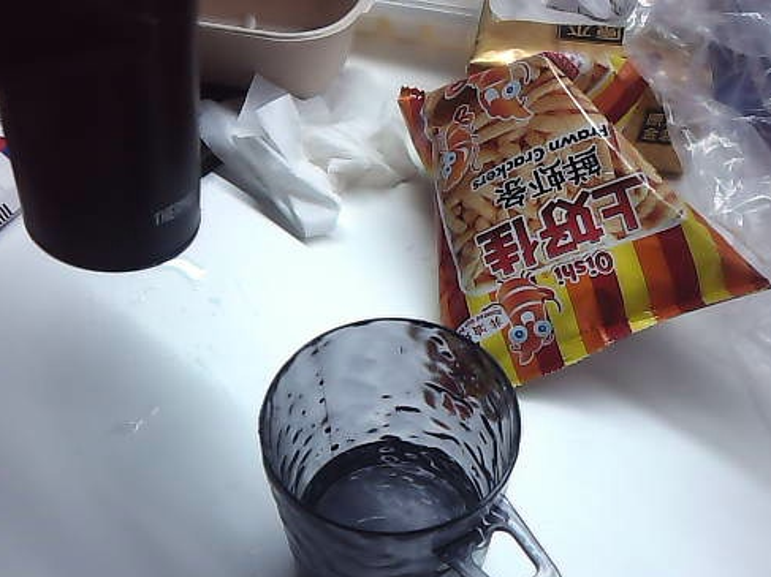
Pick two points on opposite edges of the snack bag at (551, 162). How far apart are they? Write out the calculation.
Actual span ≈ 14.2 cm
Opposite edges: (513, 63), (620, 337)
Span in the image = √((620 - 513)² + (337 - 63)²) = 294 px
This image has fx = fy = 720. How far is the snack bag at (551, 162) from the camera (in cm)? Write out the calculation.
Depth = focal length × actual span / span in the image = 720 × 14.2 / 294 = 34.8 cm
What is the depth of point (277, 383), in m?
0.215
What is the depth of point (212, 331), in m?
0.352
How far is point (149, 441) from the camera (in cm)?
31.3
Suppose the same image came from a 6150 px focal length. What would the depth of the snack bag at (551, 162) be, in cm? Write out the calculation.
Depth = focal length × actual span / span in the image = 6150 × 14.2 / 294 = 297.0 cm
